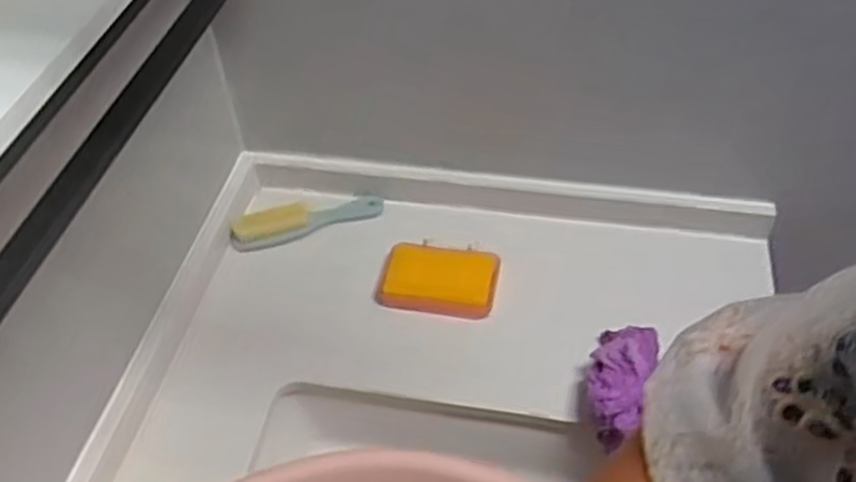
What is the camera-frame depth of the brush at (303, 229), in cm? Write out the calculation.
Edges: (231, 243), (384, 204)
Actual size across the line of sight: about 17.5 cm
Size in the image = sqrt((384 - 231)^2 + (243 - 204)^2) = 158 px
Focal length: about 790 px
Distance = focal length * actual size / size in the image = 790 * 17.5 / 158 = 87.5 cm
